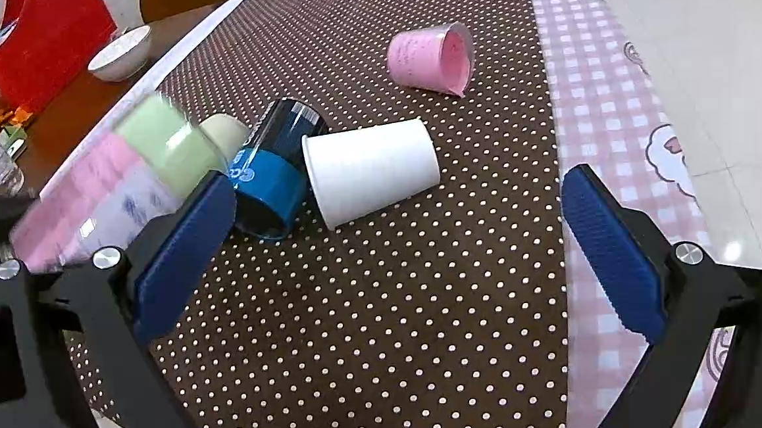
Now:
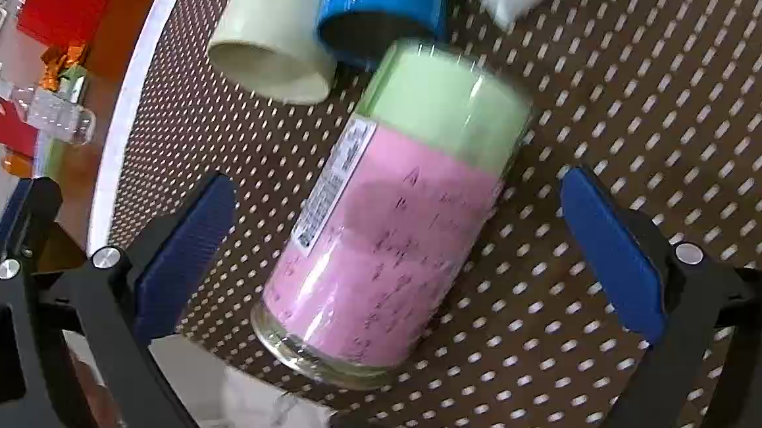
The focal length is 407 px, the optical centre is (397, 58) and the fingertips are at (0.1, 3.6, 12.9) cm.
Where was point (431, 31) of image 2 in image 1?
[283, 224]
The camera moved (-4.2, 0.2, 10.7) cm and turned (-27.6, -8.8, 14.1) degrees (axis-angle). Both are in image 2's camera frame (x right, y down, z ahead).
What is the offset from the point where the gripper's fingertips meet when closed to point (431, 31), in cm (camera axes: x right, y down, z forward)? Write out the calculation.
In image 1: (283, 224)
Lens distortion: too large to triangulate
Depth by eye ≈ 19.4 cm
Right of the camera = (x − centre x) × depth ÷ focal length = (431 − 397) × 19.4 ÷ 407 = 1.6 cm
Down from the camera = (y − centre y) × depth ÷ focal length = (31 − 58) × 19.4 ÷ 407 = -1.3 cm
Offset = (right, down, depth) − fingertips = (1.6, -1.3, 19.4) − (0.1, 3.6, 12.9) = (1.5, -4.9, 6.5) cm
Would closing now pinch that exact spot? no
